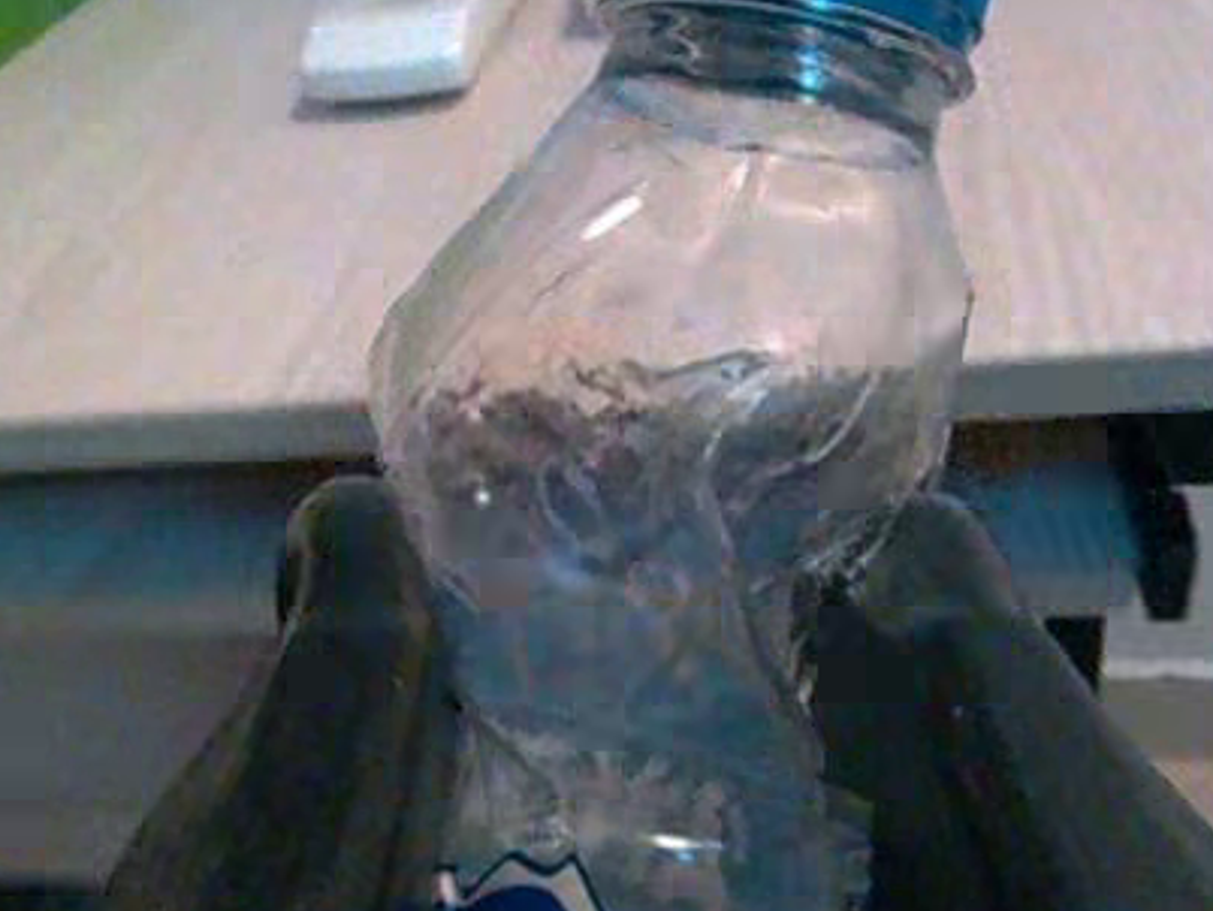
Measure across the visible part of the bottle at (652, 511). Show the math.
Actual size ≈ 3.5 cm
Edge pixels: (392, 481), (880, 538)
Size in pixels = √((880 - 392)² + (538 - 481)²) = 491 px
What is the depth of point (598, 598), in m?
0.082
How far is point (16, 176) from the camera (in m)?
0.352
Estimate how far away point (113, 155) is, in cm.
35.2
